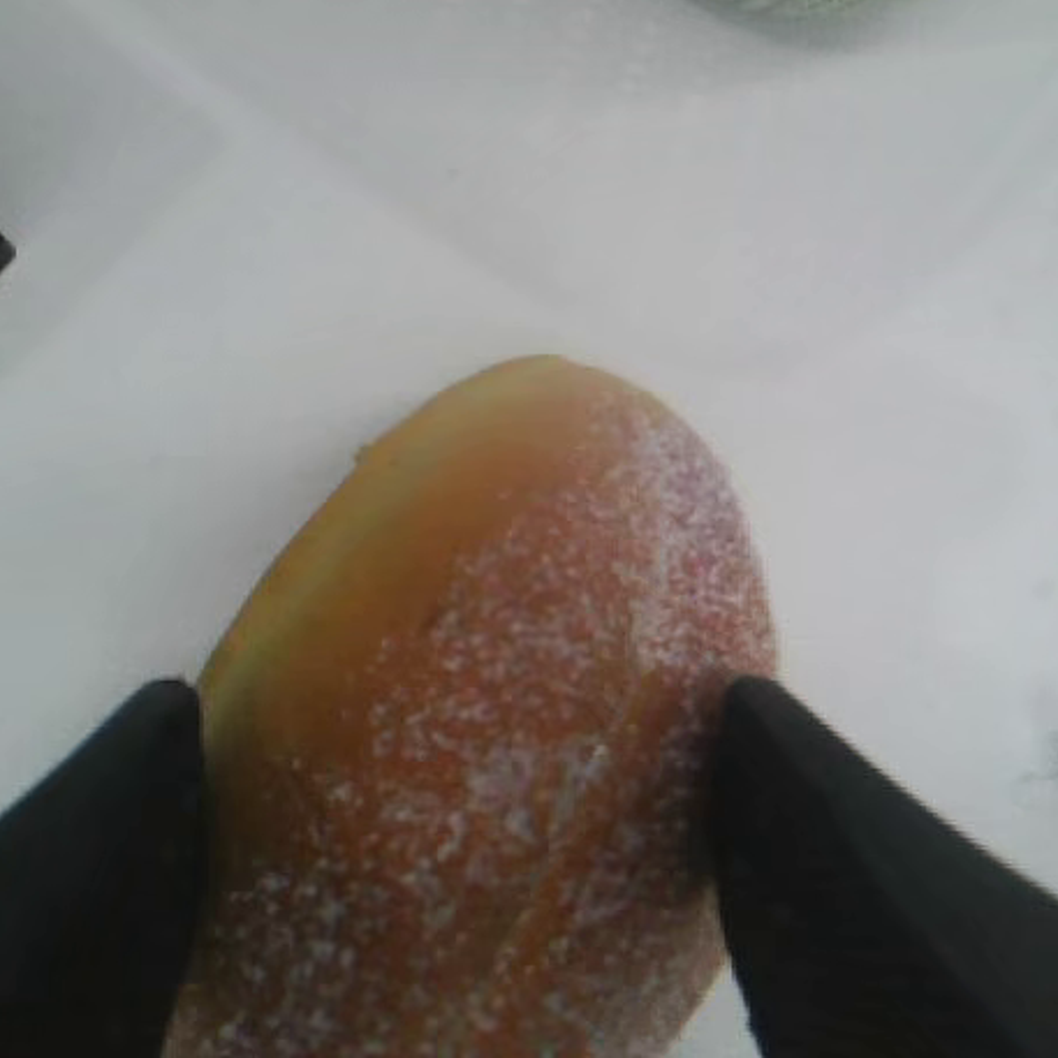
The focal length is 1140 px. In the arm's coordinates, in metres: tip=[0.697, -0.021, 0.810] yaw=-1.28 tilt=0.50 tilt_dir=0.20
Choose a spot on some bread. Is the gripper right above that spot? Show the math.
Bread: at (505, 686)
Where the gripper would land: (461, 765)
Error right in the picture ≈ 0.003 m
Error up in the picture ≈ 0.010 m
Picture right, in the arm's axes = (cos(yaw), sin(yaw)) = (cos(-1.28), sin(-1.28)) = (0.287, -0.958)
Picture up, in the arm's axes = (-sin(yaw), cos(yaw)) = (0.958, 0.287)
Move = error right × picture right + error up × picture up = 0.003 × (0.287, -0.958) + 0.010 × (0.958, 0.287) = (0.010, 0.000) m
New position = tip + move = (0.697, -0.021) + (0.010, 0.000) = (0.707, -0.021) m
Length of the move = √(0.010² + 0.000²) = 0.010 m
Lined up (within 0.02 m)? 0.010 < 0.02, so yes
